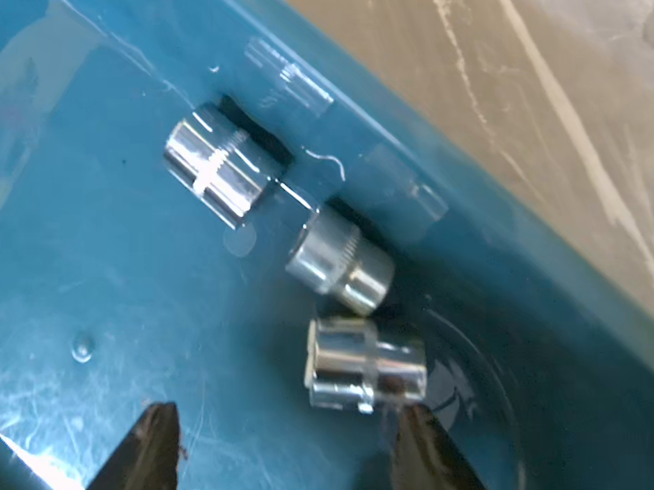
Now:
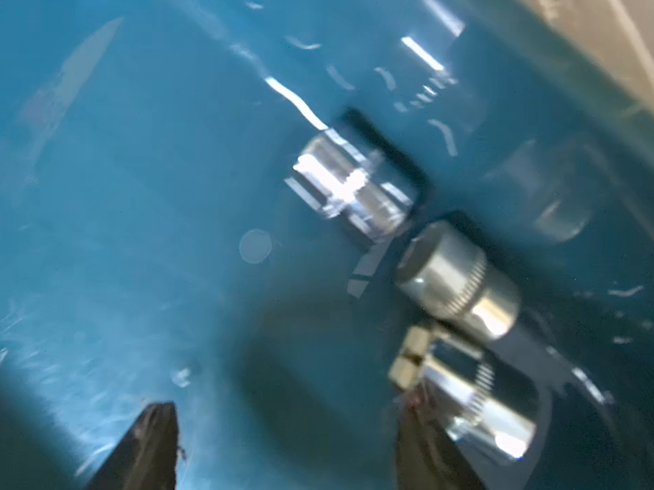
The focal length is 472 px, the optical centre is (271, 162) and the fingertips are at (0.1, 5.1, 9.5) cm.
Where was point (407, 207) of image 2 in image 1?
[270, 182]
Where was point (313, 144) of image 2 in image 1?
[177, 128]
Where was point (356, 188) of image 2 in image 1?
[218, 166]
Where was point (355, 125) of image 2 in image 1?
[221, 109]
